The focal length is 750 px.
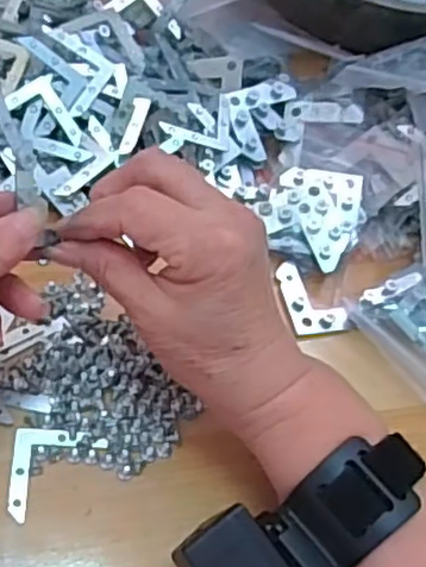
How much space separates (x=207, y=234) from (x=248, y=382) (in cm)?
6.0

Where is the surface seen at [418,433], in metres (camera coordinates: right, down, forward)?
(0.103, 0.076, 0.380)

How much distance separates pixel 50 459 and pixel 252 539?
0.323ft

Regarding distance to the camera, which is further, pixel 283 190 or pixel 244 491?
pixel 283 190

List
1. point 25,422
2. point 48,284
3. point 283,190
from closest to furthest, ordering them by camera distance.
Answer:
point 25,422 → point 48,284 → point 283,190

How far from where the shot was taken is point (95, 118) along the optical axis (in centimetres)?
41.9

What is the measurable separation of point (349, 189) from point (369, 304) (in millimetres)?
72

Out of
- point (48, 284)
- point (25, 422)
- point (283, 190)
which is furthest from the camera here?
point (283, 190)

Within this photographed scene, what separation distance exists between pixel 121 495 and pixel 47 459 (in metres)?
0.037

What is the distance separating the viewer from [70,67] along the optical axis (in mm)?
417

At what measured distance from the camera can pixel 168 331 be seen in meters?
0.292

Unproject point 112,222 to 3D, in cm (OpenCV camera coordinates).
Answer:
(-4.0, -2.3, 29.1)

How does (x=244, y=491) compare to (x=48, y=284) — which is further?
(x=48, y=284)

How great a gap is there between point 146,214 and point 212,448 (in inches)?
4.83

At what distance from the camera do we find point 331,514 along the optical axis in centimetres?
28.1

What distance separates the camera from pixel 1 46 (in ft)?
1.371

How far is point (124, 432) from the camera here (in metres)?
0.338

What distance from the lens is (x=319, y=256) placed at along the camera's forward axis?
1.353 feet

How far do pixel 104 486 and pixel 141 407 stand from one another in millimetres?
41

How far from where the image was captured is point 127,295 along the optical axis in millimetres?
297

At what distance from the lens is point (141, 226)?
0.283m

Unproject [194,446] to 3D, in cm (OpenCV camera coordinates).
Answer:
(-0.9, 7.6, 34.4)
